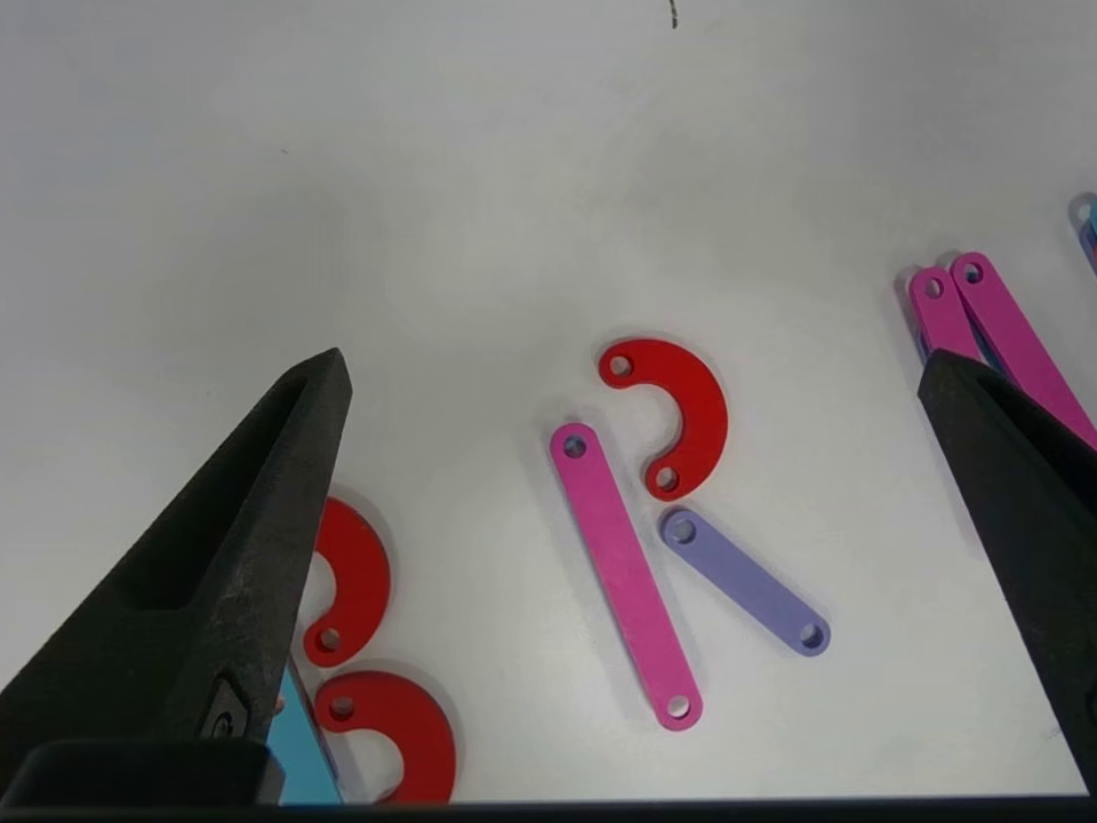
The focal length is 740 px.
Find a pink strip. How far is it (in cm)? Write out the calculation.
Position in the image: (649, 636)
Endpoints: (564, 425), (686, 727)
Size in the image = sqrt((686 - 564)^2 + (727 - 425)^2) = 326 px
True size: about 13.1 cm
Distance from the camera = focal length * true size / size in the image = 740 * 13.1 / 326 = 29.7 cm
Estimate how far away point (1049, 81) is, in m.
0.344
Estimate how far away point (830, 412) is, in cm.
32.2
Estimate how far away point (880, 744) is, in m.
0.317
